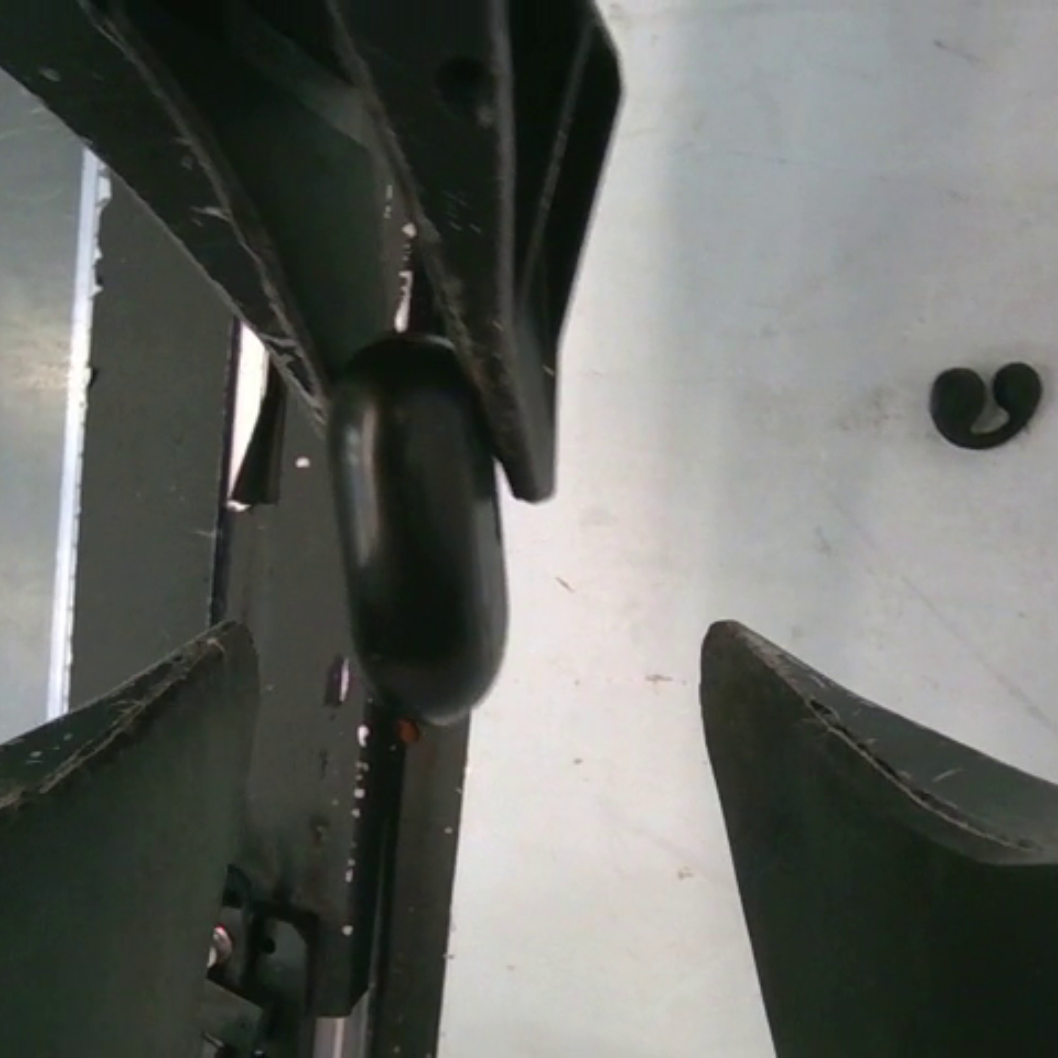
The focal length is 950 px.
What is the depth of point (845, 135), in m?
0.259
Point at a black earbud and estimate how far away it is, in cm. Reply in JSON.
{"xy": [955, 402], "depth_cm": 24.5}
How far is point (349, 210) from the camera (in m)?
0.169
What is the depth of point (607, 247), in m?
0.281
